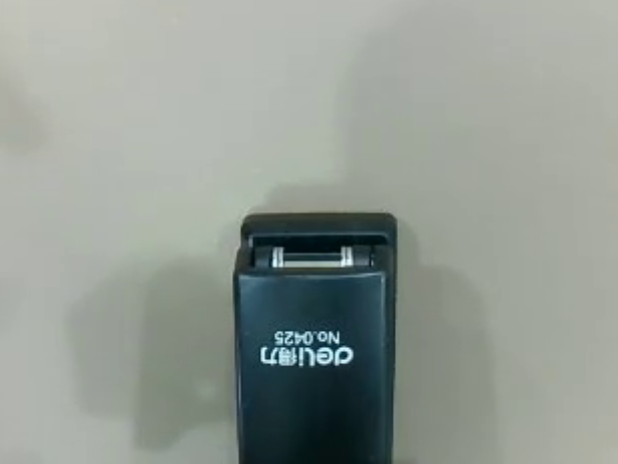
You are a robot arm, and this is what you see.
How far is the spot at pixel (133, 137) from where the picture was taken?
~15 cm.
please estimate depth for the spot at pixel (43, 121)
~15 cm.
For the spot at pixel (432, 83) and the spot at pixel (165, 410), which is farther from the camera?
The spot at pixel (165, 410).
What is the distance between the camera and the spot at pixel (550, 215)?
~15 cm.
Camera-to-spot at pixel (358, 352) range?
~12 cm.
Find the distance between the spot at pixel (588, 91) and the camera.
~14 cm.
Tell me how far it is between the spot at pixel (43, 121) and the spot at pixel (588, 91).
~12 cm.
